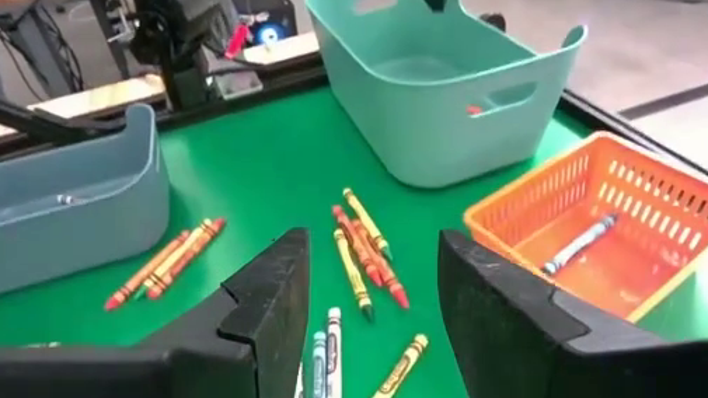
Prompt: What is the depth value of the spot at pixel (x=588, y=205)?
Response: about 0.380 meters

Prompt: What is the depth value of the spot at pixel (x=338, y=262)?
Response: about 0.365 meters

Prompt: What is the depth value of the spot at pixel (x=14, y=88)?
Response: about 1.588 meters

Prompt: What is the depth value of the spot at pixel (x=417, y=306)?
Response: about 0.329 meters

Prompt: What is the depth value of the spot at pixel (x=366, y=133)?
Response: about 0.461 meters

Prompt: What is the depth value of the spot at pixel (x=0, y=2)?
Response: about 1.300 meters

